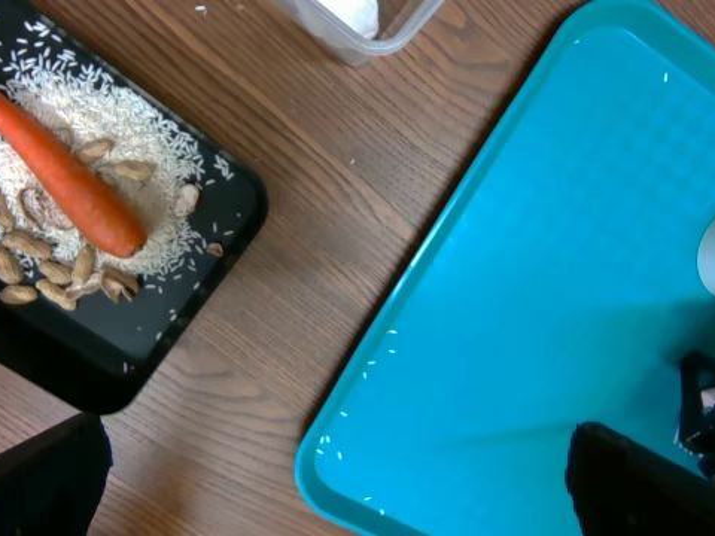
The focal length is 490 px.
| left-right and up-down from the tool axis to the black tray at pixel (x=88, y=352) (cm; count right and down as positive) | (-17.2, 12.3) |
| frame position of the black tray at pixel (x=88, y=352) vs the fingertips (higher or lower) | higher |
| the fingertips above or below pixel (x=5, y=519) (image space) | above |
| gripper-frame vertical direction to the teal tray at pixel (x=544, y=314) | down |
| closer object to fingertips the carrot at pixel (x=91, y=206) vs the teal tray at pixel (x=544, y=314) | carrot |
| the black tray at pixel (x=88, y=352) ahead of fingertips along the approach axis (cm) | 19.9 |
